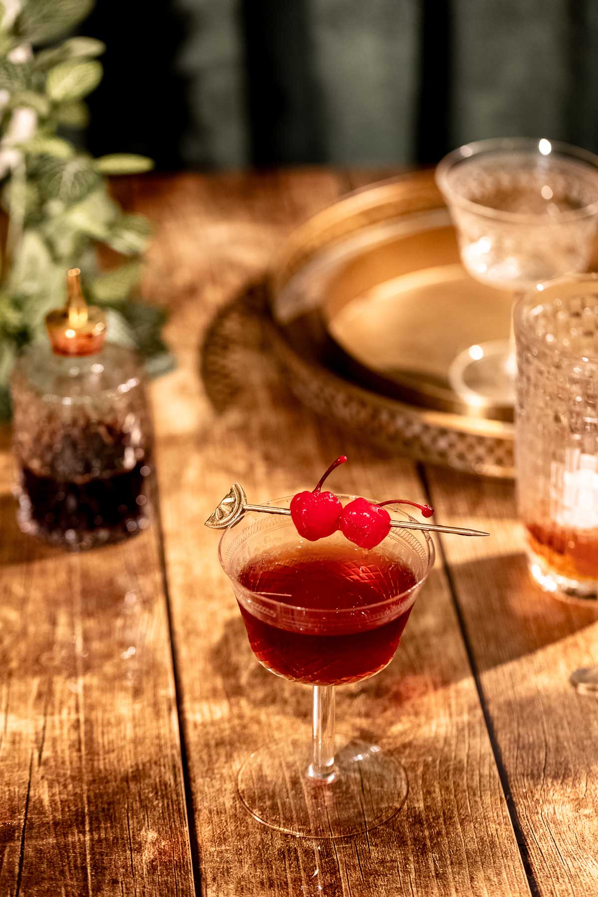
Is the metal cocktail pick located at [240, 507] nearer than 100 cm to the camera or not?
Yes
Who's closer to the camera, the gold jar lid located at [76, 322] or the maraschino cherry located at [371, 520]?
It looks like the maraschino cherry is nearer.
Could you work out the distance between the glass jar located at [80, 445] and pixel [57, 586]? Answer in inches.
My estimate is 2.8 in.
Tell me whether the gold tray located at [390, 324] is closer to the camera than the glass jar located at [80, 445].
No
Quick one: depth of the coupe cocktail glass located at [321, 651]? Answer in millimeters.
718 mm or so.
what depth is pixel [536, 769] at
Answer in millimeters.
Its depth is about 777 mm.
